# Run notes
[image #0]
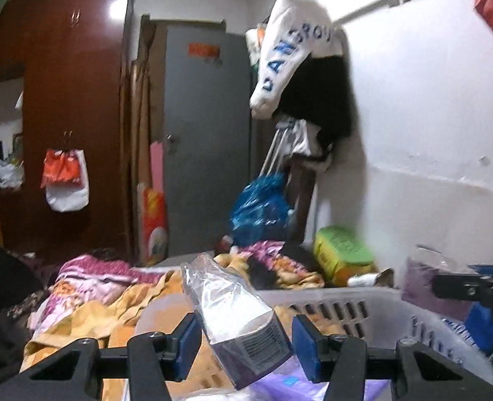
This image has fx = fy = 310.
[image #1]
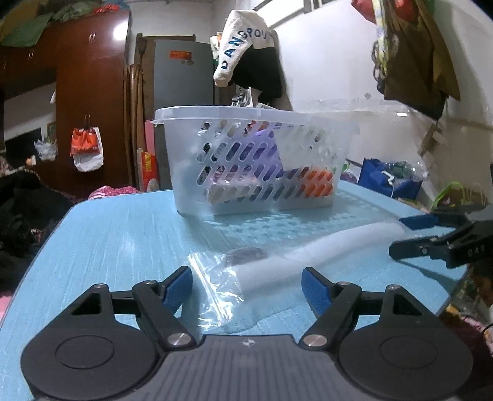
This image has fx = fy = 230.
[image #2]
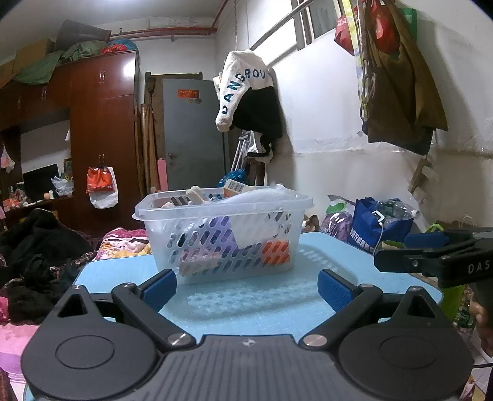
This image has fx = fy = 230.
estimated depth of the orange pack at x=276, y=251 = 0.38 m.
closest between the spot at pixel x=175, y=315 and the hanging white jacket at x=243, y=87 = The spot at pixel x=175, y=315.
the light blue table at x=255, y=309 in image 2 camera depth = 0.30 m.
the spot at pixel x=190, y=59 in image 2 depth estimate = 2.61 m.
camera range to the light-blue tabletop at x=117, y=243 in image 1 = 0.21 m.
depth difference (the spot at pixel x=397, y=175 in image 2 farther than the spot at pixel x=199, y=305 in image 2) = 0.46 m.
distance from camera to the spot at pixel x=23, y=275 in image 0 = 1.00 m.
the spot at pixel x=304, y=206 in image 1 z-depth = 0.33 m.
